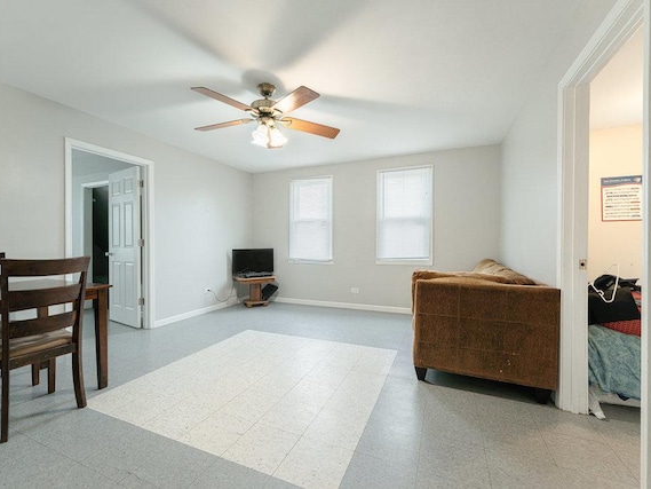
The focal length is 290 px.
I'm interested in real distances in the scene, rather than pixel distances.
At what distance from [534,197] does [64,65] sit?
12.3 ft

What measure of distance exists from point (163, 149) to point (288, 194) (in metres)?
2.06

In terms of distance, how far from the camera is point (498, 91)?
8.20 feet

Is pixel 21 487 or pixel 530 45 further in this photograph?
pixel 530 45

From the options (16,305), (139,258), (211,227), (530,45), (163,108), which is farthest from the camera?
(211,227)

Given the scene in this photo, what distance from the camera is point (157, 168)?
11.8ft

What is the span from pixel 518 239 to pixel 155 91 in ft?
11.9

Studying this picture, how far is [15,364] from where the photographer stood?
1538mm

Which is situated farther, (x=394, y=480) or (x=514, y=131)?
(x=514, y=131)

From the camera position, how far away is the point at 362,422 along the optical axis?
5.69 ft

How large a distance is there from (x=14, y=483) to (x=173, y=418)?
2.18 ft

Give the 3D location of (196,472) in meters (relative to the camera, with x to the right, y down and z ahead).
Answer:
(-0.60, 1.06, 1.32)

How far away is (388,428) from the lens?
167 centimetres

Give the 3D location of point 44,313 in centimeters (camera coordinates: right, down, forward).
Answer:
(-212, 52, 211)

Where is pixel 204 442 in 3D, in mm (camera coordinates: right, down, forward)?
(-652, 1061, 1529)

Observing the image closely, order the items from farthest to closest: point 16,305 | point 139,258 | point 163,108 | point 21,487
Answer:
point 139,258
point 163,108
point 16,305
point 21,487

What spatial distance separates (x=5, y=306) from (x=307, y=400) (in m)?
1.79

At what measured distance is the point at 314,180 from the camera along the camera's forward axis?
194 inches

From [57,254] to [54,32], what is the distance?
1873 millimetres

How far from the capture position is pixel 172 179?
3.80 metres

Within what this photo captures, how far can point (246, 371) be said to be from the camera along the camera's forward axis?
7.81 feet

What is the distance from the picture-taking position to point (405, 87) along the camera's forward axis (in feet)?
7.98

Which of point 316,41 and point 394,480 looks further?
point 316,41
